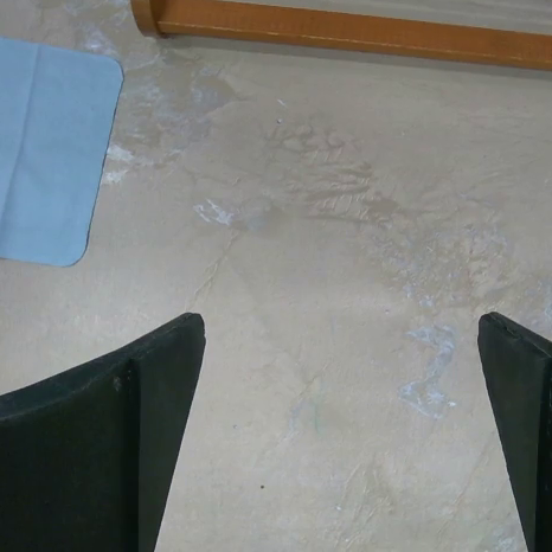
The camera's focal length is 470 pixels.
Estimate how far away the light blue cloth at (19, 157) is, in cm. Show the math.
Physical size: about 13.5 cm
Opposite edges: (1, 257), (41, 45)
Size in the image = sqrt((41 - 1)^2 + (257 - 45)^2) = 216 px
Depth = focal length * physical size / size in the image = 470 * 13.5 / 216 = 29.4 cm
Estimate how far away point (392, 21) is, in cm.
29.1
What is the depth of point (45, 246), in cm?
27.9
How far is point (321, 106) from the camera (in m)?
0.303
